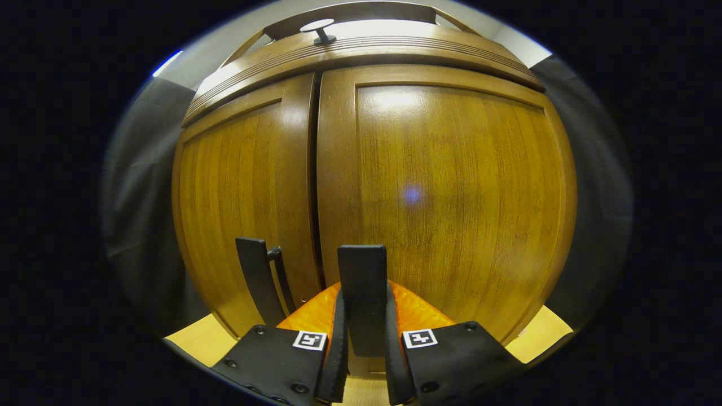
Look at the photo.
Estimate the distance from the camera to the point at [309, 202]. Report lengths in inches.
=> 5 inches
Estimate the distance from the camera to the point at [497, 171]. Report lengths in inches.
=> 4 inches
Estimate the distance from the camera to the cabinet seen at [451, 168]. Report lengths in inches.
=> 5 inches
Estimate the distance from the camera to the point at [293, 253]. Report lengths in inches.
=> 6 inches
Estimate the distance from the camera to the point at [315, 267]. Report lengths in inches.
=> 5 inches
